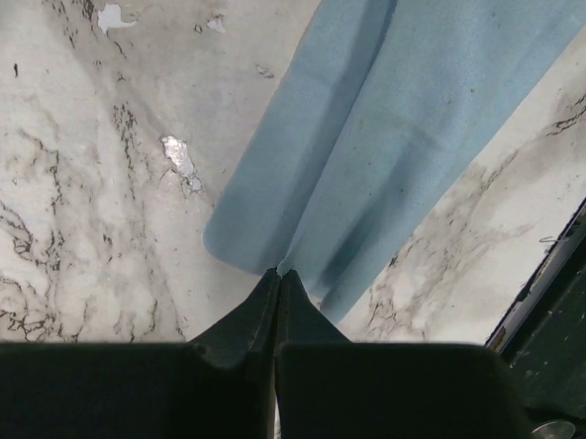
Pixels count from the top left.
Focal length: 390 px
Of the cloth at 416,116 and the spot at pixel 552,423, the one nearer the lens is the cloth at 416,116.
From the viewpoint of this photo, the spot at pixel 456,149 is 13 cm away.
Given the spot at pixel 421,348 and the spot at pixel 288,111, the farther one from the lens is the spot at pixel 288,111.
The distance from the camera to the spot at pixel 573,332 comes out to 19 cm.
